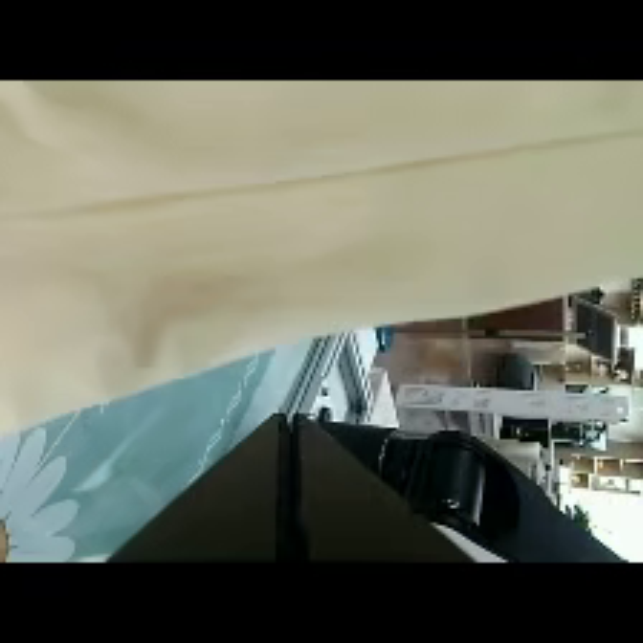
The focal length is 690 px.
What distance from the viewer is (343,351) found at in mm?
676

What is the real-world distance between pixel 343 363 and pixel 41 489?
1.328 feet

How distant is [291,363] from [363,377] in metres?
0.196

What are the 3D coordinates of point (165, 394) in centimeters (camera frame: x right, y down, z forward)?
(-7.7, 3.6, 39.5)

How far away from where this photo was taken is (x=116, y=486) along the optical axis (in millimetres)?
355

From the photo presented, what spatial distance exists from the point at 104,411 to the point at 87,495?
0.135 feet

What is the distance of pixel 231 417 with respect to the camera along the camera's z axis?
0.466 m

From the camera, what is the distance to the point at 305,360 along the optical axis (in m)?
0.579

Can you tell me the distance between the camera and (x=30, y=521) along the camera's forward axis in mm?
301

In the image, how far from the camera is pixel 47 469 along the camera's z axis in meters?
0.311

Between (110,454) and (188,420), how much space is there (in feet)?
0.237

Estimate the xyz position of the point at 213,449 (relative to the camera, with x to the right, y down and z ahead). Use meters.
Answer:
(-0.055, 0.075, 0.446)

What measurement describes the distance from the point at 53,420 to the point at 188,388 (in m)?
0.114

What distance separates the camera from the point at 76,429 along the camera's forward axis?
32.8 cm

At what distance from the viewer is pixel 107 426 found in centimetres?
34.9

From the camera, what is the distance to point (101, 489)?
34.6 cm

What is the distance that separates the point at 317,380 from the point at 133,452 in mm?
243

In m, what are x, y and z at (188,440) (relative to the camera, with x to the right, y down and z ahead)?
(-0.068, 0.065, 0.418)
